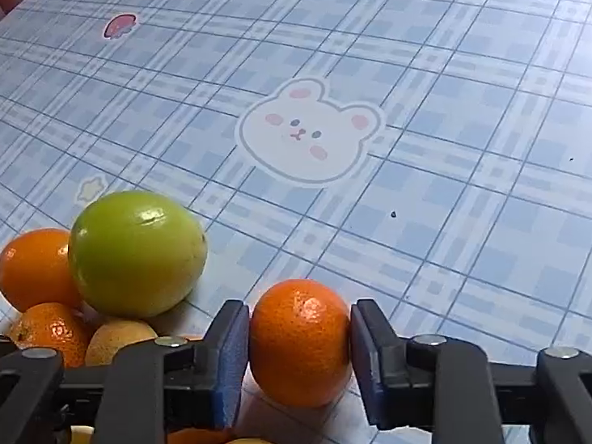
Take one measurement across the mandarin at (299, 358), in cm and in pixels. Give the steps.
True span ≈ 3.2 cm
Edge pixels: (299, 279), (299, 407)
Span in pixels = 407 − 279 = 128 px
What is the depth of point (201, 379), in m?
0.09
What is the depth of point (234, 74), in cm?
30.7
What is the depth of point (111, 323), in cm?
20.0
